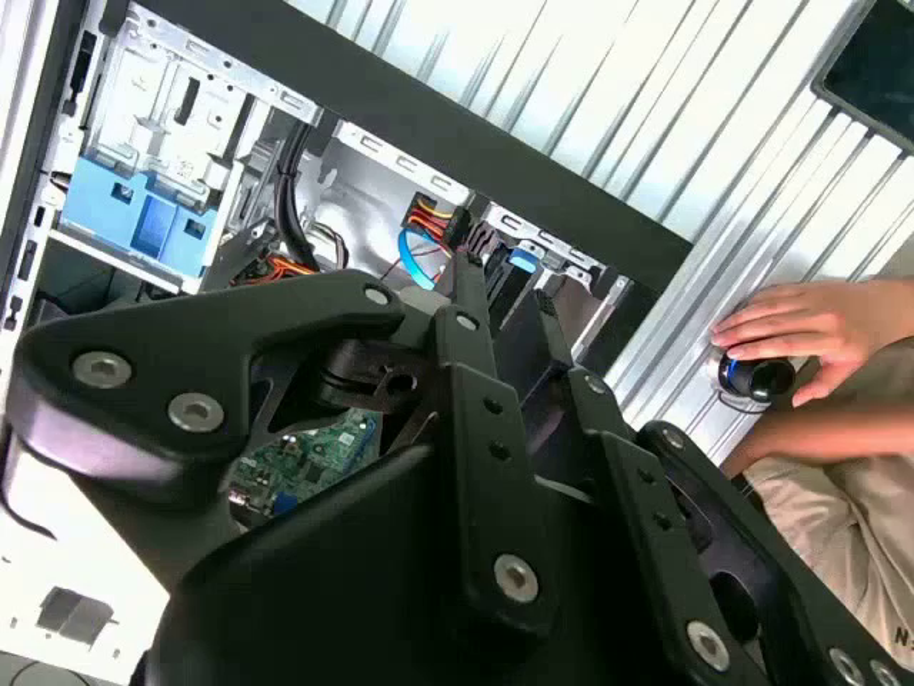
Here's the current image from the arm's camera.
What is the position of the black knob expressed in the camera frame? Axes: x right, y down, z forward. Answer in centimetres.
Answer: 20.1, 2.6, 37.0
